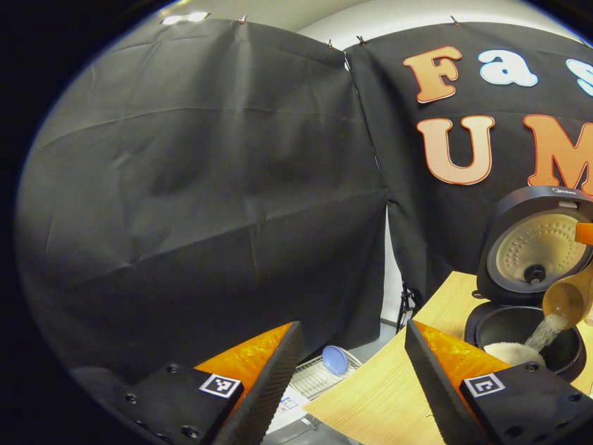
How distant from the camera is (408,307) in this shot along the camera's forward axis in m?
1.12

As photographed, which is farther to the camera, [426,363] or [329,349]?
[329,349]

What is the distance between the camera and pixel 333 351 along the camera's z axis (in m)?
1.10

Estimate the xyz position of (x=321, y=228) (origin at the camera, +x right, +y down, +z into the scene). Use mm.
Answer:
(82, 24, 754)

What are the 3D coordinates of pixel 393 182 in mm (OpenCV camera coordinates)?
(461, -226, 1009)

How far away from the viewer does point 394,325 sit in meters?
1.28

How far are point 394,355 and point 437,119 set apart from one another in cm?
97.4

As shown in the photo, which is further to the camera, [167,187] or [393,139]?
[393,139]

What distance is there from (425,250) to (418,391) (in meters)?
0.88

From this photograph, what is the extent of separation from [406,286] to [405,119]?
1009 mm

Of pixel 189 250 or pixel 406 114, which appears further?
pixel 406 114

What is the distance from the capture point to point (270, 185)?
0.65 metres

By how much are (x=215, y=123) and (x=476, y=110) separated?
34.88 inches

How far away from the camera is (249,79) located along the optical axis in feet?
1.99

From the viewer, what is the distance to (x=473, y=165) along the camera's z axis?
63.2 cm

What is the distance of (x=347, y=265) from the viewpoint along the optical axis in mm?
919

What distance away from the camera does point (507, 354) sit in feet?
0.70
